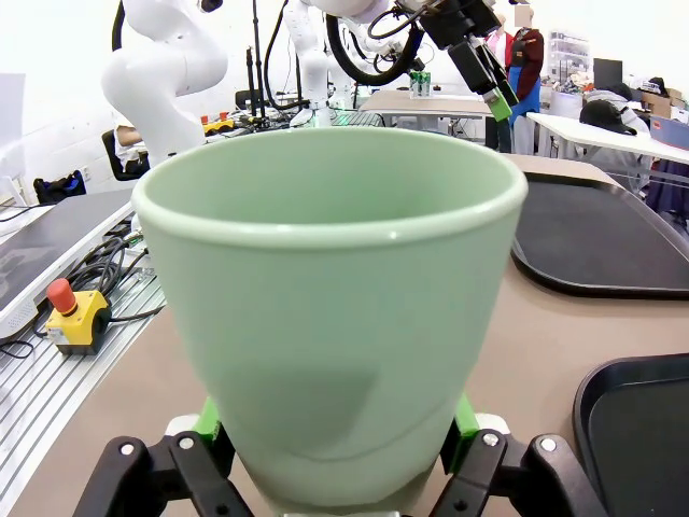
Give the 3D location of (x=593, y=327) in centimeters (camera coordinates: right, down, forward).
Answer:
(19.7, 4.8, 26.3)

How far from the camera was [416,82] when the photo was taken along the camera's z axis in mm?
1766

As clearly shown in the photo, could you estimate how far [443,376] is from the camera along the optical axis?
7.2cm

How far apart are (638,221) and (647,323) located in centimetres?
25.5

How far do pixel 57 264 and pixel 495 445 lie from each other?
77.3 centimetres

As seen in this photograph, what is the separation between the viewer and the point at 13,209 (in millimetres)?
844

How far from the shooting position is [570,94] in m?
3.36

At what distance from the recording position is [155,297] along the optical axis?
1.921ft

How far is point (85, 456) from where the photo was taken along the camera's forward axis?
0.589 ft

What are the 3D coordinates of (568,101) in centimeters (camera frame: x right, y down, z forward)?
(228.9, -169.5, 327.1)

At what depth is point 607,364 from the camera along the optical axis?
20.7 cm

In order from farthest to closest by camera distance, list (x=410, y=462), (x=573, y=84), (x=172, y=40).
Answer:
(x=573, y=84), (x=172, y=40), (x=410, y=462)

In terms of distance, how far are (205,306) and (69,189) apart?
9.322ft

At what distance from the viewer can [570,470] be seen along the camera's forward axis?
0.07 m

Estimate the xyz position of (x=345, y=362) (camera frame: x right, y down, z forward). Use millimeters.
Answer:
(0, 15, 61)

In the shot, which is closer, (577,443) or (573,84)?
(577,443)

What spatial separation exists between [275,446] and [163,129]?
62.7 cm

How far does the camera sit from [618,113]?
120.1cm

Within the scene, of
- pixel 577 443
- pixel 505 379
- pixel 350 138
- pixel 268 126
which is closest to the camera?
pixel 350 138

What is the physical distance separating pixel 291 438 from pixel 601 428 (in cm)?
20.0

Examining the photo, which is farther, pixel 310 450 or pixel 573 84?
pixel 573 84

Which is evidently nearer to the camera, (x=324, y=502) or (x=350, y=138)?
(x=324, y=502)

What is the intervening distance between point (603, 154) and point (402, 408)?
1778 millimetres
